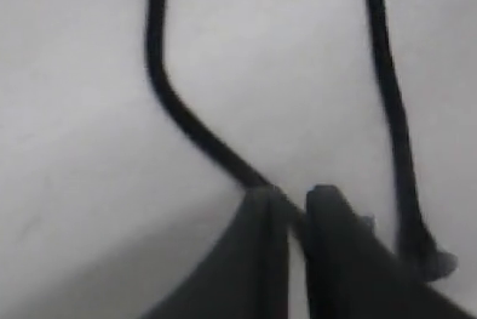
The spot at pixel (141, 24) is zero centimetres above the table.
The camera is twenty-three centimetres above the table.
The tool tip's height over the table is eleven centimetres.
